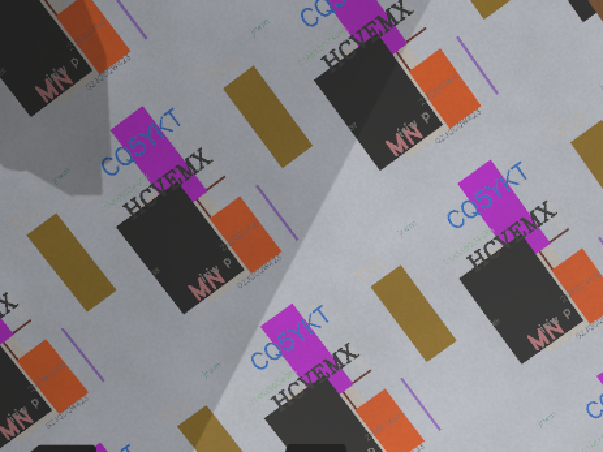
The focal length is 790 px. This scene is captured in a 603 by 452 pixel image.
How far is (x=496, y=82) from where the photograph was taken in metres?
0.197

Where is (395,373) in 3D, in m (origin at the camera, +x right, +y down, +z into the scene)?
(0.025, 0.039, 0.209)

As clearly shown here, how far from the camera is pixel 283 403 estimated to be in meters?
0.212

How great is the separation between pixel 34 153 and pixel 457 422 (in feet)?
0.426

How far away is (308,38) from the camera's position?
198 millimetres

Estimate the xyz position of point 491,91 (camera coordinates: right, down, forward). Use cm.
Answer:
(4.8, -3.4, 19.7)

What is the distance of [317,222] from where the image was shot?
8.05 inches

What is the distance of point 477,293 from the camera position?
205 millimetres

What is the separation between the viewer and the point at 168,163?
0.205 metres

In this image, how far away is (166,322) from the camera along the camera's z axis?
0.211 metres

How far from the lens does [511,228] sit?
0.662 ft

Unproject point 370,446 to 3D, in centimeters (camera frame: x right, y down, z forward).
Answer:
(1.8, 5.8, 21.2)

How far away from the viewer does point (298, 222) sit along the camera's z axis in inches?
8.06
